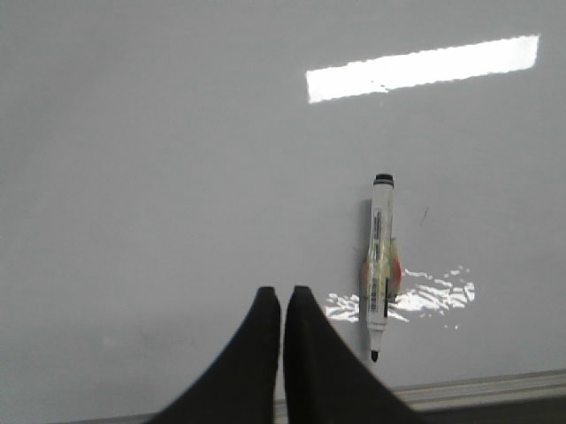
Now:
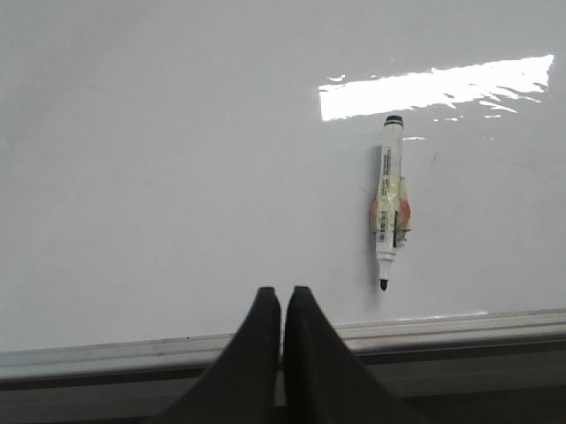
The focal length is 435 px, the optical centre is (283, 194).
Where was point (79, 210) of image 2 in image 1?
[57, 275]
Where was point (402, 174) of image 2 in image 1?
[393, 235]
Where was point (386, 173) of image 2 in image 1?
[376, 237]
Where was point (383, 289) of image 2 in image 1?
[374, 360]
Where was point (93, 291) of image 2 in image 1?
[76, 364]
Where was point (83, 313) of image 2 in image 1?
[67, 386]
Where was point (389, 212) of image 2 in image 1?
[380, 280]
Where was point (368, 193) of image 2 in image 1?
[358, 252]
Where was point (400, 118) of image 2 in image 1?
[390, 178]
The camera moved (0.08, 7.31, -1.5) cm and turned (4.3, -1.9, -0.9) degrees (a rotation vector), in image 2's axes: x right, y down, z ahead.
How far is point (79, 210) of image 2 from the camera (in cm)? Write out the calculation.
Same point in image 1: (57, 275)
Lens distortion: small
Without the rotation = (57, 275) rotated by (-4.3, 1.9, 0.9) degrees = (70, 304)
Shift in y = 304 - 210 = 94 px
Pixels from centre = 304 - 194 = 110 px
Depth = (focal length * move down - pixels from centre * move ahead) / shift = (435 * 7.31 - 110 * (-1.5)) / 94 = (3179.85 - (-165)) / 94 = 3344.85 / 94 = 35.6 cm
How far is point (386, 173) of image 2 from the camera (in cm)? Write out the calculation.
Same point in image 1: (376, 237)
Lens distortion: small
Without the rotation = (376, 237) rotated by (-4.3, 1.9, 0.9) degrees = (391, 272)
Shift in y = 272 - 173 = 99 px
Pixels from centre = 272 - 194 = 78 px
Depth = (focal length * move down - pixels from centre * move ahead) / shift = (435 * 7.31 - 78 * (-1.5)) / 99 = (3179.85 - (-117)) / 99 = 3296.85 / 99 = 33.3 cm
